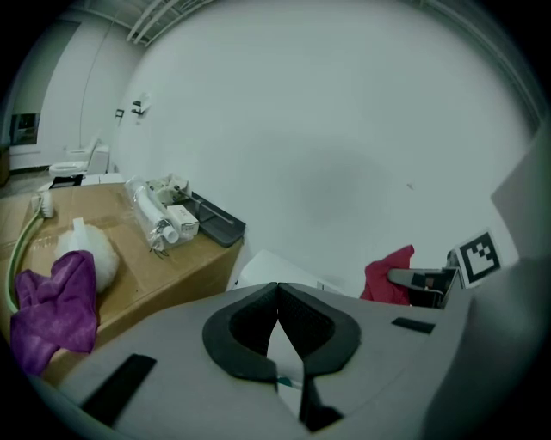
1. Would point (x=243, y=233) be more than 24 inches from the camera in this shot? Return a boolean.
false
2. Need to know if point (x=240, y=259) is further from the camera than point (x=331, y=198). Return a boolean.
true
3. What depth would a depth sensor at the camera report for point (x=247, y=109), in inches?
14.4 inches
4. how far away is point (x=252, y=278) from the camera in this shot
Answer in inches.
8.7 inches
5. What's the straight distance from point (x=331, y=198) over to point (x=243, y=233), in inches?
12.1 inches
